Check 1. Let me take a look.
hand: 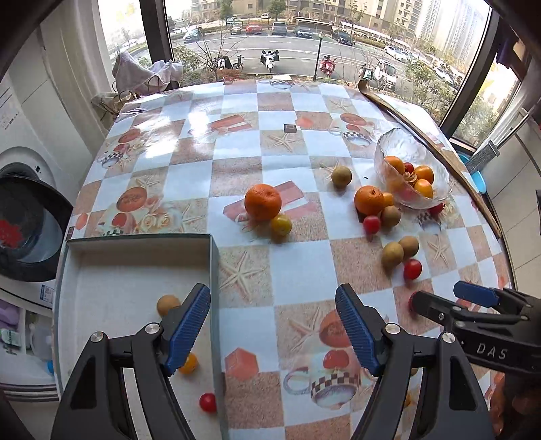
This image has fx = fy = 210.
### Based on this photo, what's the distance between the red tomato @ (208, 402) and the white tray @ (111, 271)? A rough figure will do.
Approximately 7 inches.

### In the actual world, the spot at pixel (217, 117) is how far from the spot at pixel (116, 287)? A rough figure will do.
Around 12 inches, point to point.

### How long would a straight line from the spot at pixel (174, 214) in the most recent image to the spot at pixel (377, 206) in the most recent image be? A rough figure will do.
Around 9 inches.

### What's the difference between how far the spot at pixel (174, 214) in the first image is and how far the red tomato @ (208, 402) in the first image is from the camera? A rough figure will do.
The spot at pixel (174, 214) in the first image is 4 inches farther back.

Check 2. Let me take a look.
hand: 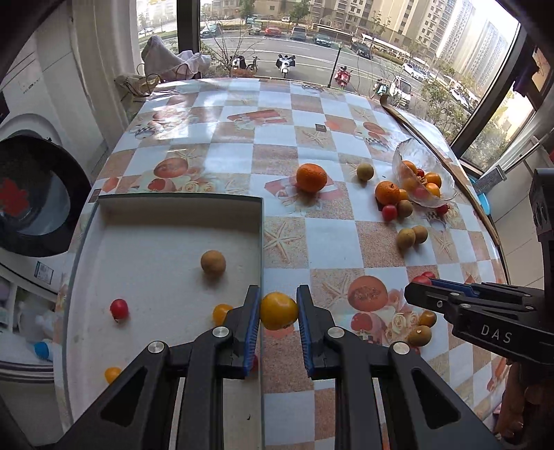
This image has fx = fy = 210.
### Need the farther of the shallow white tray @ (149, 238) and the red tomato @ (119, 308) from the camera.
The shallow white tray, it's more distant.

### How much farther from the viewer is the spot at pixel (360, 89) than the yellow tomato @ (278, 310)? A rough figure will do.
Approximately 100 inches.

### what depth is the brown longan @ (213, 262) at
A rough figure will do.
About 7 inches.

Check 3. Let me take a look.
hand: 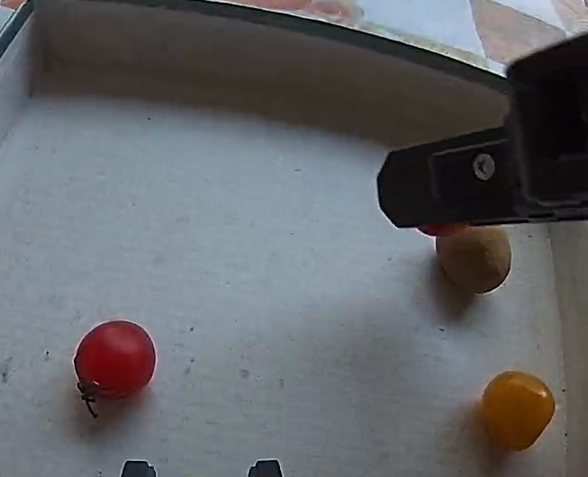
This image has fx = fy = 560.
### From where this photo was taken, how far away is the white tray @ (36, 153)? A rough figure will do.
7 inches, roughly.

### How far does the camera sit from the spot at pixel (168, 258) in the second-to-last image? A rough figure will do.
The depth is 8 inches.

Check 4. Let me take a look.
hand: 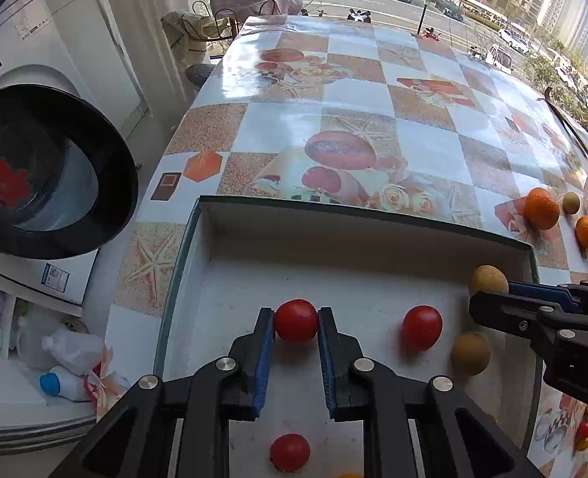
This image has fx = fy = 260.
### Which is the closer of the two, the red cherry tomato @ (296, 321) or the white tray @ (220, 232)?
That's the red cherry tomato.

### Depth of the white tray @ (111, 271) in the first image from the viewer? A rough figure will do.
It's roughly 7 inches from the lens.

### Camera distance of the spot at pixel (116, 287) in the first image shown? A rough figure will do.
The camera is 7 inches from the spot at pixel (116, 287) in the first image shown.

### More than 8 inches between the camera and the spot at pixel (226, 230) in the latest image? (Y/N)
N.

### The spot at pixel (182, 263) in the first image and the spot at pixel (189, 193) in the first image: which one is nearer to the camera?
The spot at pixel (182, 263) in the first image, by the look of it.

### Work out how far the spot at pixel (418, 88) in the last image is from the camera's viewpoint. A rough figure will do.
9 inches from the camera.

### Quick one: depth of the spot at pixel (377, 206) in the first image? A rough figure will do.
8 inches from the camera.

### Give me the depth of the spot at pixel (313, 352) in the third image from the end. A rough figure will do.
Maybe 3 inches.

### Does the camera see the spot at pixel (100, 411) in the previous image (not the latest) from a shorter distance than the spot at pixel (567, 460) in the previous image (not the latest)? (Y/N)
Y.

